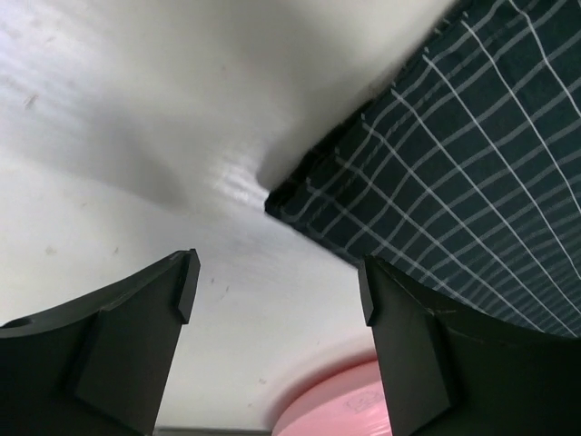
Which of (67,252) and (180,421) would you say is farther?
(180,421)

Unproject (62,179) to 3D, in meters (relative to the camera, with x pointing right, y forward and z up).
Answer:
(-0.086, 0.133, 0.016)

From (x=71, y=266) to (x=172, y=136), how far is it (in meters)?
0.080

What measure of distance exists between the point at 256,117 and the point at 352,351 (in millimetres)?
211

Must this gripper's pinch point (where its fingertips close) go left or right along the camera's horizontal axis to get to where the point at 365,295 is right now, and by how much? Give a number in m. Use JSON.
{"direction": "right", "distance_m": 0.038}

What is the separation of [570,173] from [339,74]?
143 millimetres

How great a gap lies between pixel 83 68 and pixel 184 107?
33 mm

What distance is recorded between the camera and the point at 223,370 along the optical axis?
0.823 feet

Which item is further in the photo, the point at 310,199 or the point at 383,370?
the point at 310,199

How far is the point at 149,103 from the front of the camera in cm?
12.3

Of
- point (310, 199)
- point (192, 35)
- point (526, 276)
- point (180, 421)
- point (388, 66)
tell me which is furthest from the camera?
point (180, 421)

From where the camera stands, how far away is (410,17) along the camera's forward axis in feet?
0.413

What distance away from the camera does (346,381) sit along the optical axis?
27.8cm

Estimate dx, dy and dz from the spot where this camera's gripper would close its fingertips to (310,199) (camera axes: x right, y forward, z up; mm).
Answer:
(15, 13, 27)

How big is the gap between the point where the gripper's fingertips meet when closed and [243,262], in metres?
0.041

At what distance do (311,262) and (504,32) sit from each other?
0.439ft

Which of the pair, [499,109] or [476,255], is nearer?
[499,109]

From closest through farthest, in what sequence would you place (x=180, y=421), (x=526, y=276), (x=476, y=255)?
1. (x=476, y=255)
2. (x=526, y=276)
3. (x=180, y=421)

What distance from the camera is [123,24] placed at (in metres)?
0.107

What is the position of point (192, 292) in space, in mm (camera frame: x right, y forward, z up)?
(-42, 152, -31)

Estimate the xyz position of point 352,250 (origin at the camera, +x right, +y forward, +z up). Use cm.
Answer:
(3.2, 18.5, -1.5)

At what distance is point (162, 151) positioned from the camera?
136mm

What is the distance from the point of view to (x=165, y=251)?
0.168 metres

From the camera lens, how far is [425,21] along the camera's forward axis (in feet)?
0.421

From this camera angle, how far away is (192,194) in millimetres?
151

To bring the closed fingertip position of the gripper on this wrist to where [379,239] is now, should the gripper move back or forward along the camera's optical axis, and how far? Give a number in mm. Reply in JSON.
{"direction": "forward", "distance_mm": 35}

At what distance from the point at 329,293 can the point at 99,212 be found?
137 mm
